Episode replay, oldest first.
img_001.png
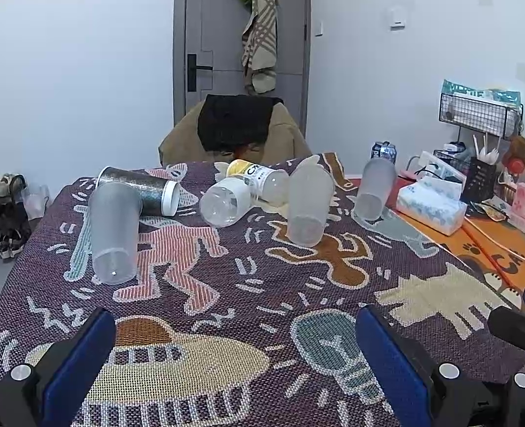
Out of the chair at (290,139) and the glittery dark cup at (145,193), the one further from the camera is the chair.
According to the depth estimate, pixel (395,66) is 117.7 cm from the camera.
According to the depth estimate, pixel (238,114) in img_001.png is 113.2 cm from the camera.
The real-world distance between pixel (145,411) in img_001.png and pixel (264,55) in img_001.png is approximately 179.9 cm.
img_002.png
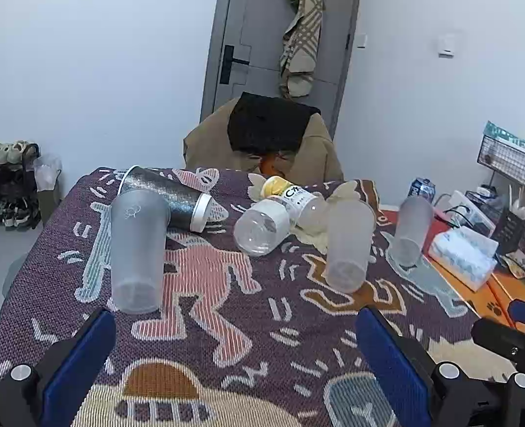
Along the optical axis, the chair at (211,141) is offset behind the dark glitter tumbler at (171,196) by 68.9 cm.
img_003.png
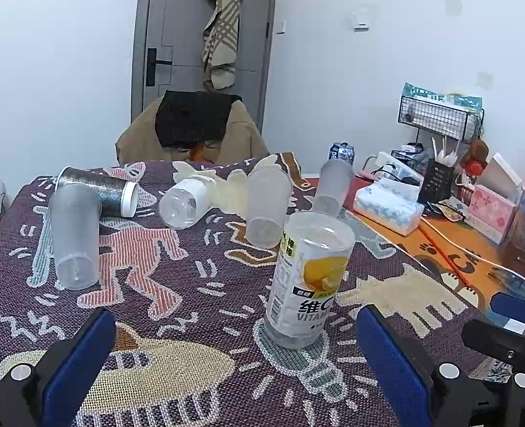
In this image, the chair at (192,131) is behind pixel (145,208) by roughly 58.1 cm.
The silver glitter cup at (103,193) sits 44.1 cm from the camera.
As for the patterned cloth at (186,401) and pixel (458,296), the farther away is pixel (458,296).
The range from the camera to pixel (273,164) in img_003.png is 74.5 cm.
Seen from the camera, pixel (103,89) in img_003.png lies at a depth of 149.4 cm.
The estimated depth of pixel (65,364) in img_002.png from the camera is 6.6 cm.
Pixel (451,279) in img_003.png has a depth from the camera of 45.2 cm.
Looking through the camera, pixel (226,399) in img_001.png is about 21.4 cm away.
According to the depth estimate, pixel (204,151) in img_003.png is 113.4 cm from the camera.
